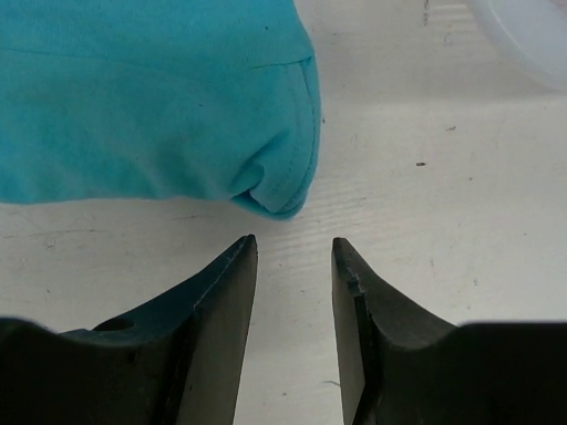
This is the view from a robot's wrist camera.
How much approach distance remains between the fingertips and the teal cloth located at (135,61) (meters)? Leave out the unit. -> 0.061
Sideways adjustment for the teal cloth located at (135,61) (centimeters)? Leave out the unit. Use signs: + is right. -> -6.0
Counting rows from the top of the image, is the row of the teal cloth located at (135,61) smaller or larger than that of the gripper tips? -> smaller
